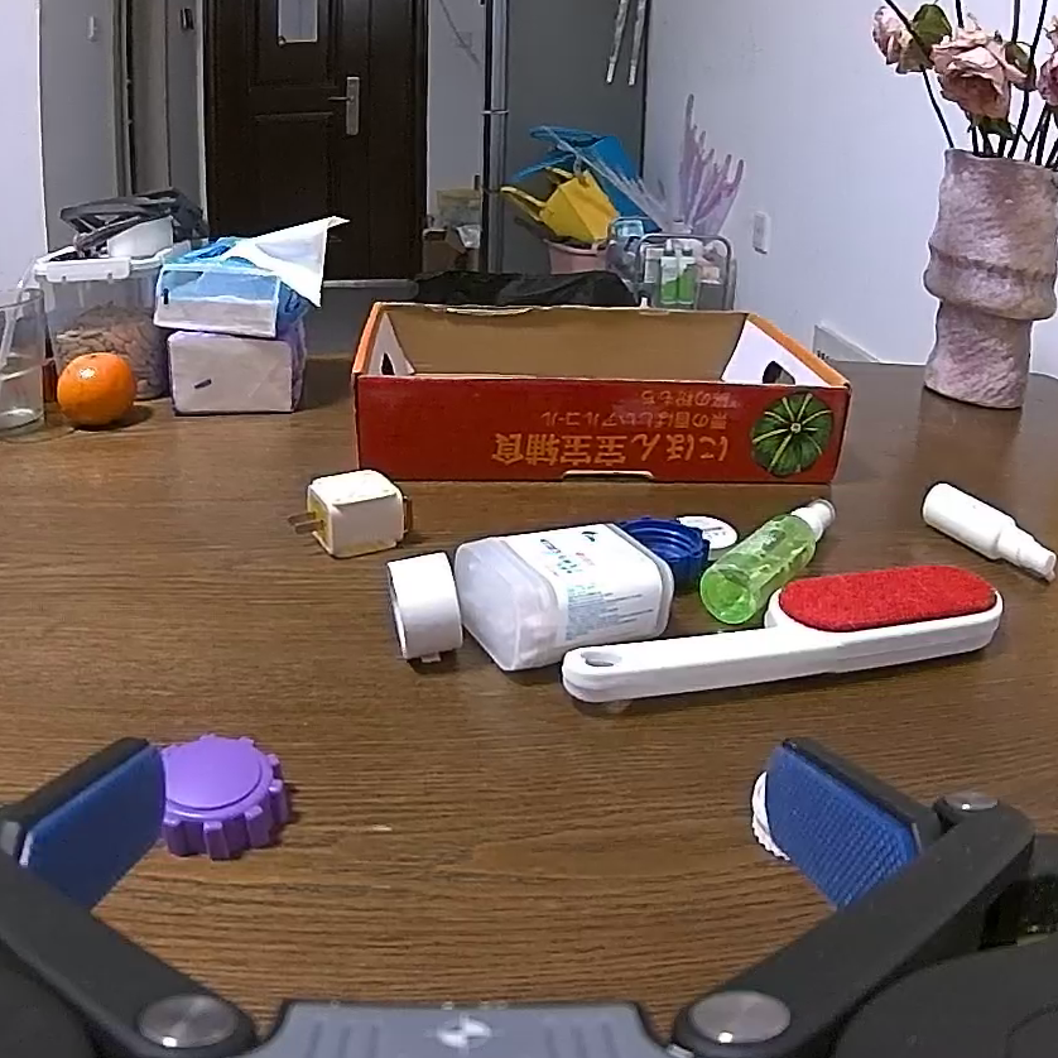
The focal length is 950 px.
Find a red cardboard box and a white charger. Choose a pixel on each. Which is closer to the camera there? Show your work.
Red cardboard box: at (600, 431), depth ~ 59.9 cm
White charger: at (356, 515), depth ~ 50.9 cm
Depths: 50.9 < 59.9
Closer: white charger
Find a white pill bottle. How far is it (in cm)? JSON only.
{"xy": [562, 595], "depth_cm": 40.0}
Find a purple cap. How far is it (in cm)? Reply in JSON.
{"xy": [221, 797], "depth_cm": 31.0}
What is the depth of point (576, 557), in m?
0.43
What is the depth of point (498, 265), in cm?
340.6
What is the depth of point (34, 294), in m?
0.69
